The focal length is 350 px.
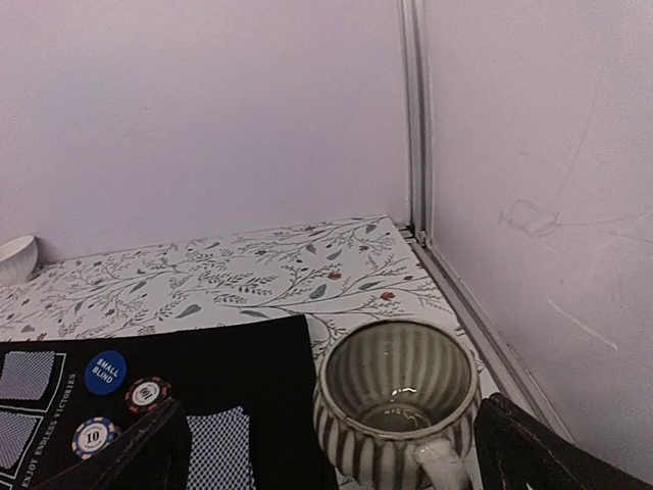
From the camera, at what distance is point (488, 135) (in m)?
0.326

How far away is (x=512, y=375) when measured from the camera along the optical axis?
28.7 centimetres

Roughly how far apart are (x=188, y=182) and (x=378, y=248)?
0.301m

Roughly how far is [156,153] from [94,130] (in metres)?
0.119

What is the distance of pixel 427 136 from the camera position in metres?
0.479

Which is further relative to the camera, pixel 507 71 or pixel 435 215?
pixel 435 215

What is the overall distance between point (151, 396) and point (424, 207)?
0.450m

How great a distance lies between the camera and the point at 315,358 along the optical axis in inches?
11.31

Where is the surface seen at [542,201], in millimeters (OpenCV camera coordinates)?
(181, -35, 256)

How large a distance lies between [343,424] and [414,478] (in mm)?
45

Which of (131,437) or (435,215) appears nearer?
(131,437)

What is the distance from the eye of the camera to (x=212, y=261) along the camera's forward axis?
0.466m

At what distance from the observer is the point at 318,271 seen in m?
0.420

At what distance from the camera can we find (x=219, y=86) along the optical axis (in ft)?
1.460

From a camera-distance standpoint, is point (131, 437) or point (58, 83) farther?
point (58, 83)

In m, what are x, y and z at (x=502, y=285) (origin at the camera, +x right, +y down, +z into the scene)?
(0.184, 0.044, 0.336)

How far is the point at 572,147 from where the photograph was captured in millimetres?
206
